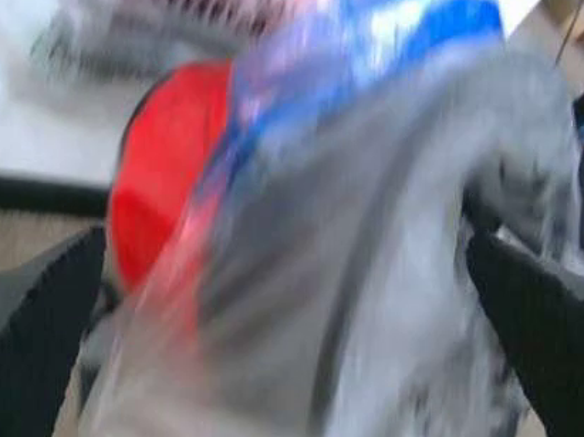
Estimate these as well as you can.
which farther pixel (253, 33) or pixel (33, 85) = pixel (253, 33)
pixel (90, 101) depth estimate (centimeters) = 40.5
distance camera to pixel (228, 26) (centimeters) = 42.6
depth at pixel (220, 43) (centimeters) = 43.3
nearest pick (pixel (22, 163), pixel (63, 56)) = pixel (63, 56)
